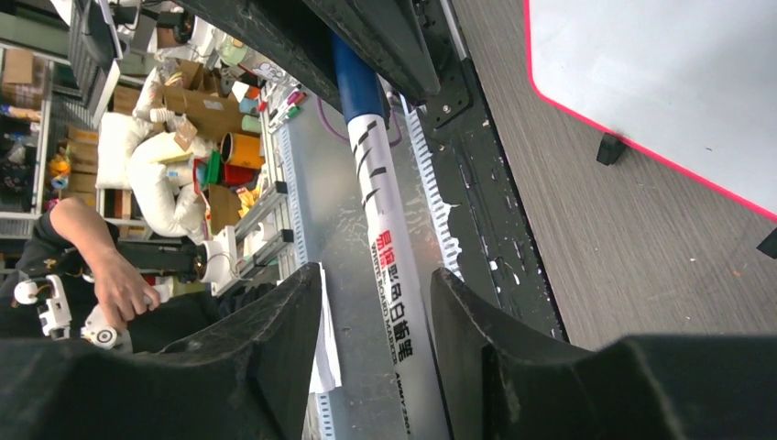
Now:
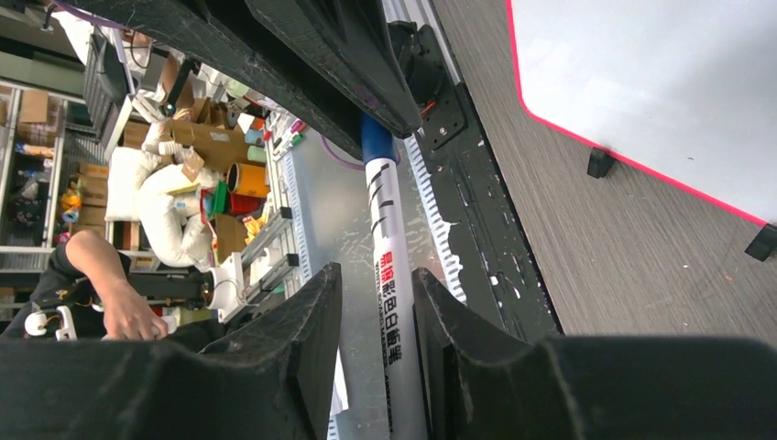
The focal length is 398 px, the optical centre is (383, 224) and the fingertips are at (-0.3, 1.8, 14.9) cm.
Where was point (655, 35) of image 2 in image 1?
[668, 15]
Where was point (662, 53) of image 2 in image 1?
[674, 35]
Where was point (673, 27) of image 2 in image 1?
[685, 9]
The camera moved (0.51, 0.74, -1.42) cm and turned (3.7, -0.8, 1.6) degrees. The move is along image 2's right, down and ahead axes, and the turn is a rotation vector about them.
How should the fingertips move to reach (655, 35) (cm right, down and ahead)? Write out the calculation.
Match in image 1: (668, 15)
Lens distortion: small
Without the rotation = (668, 15) rotated by (-3.7, 0.8, -1.6) degrees = (662, 37)
Disparity in x = 662 − 655 = 7 px, too small to triangulate
Estimated depth ≈ 26.8 cm
Right of the camera ≈ 18.6 cm
Down from the camera ≈ -13.0 cm
From the fingertips = (right, down, depth) − fingertips = (18.6, -13.0, 26.8) − (-0.3, 1.8, 14.9) = (18.9, -14.8, 11.9) cm
Between the fingers? no
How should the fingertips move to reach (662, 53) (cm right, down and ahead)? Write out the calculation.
Match in image 1: (674, 35)
Lens distortion: small
Without the rotation = (674, 35) rotated by (-3.7, 0.8, -1.6) degrees = (669, 56)
Disparity in x = 669 − 662 = 7 px, too small to triangulate
Estimated depth ≈ 27.2 cm
Right of the camera ≈ 19.4 cm
Down from the camera ≈ -11.9 cm
From the fingertips = (right, down, depth) − fingertips = (19.4, -11.9, 27.2) − (-0.3, 1.8, 14.9) = (19.7, -13.7, 12.3) cm
Between the fingers? no
